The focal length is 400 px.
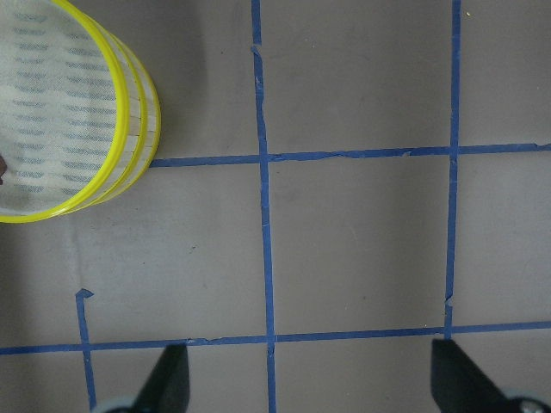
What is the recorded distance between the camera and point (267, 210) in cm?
50.4

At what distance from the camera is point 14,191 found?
408 millimetres

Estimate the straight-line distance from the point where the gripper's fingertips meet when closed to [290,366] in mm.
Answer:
409

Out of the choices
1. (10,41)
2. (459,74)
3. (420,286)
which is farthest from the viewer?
(420,286)

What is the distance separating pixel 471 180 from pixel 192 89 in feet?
1.187

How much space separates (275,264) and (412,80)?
11.13 inches

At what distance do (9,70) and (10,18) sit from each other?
0.048 meters

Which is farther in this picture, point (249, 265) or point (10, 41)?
point (249, 265)

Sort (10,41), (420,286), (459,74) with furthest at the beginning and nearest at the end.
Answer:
(420,286) → (459,74) → (10,41)

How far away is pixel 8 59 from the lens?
0.389 meters

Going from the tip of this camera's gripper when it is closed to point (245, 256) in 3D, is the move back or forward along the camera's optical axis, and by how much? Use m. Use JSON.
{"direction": "forward", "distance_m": 0.353}

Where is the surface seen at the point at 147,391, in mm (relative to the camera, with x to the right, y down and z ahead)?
(-37, 52, 113)

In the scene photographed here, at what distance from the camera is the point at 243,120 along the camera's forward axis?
48.6 centimetres

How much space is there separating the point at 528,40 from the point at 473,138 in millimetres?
130

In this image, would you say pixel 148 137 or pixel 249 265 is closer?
pixel 148 137

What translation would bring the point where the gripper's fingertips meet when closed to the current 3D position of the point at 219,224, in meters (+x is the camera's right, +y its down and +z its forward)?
(-0.084, -0.035, 0.346)

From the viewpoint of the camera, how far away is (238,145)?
1.611 feet

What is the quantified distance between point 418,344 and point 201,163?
0.372m

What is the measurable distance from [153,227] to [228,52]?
23.4 centimetres

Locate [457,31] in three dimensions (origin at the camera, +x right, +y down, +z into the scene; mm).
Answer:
(213, -208, 472)

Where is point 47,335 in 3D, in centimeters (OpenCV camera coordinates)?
(-30.3, 17.1, 52.7)

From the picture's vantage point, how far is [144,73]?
0.454 meters

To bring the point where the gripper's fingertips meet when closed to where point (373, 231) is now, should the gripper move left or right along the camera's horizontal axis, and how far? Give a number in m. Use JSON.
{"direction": "right", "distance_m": 0.110}

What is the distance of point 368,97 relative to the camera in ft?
1.587

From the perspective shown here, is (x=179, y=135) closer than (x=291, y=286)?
Yes

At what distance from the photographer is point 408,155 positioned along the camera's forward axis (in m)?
0.496

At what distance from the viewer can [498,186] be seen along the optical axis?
1.650 ft
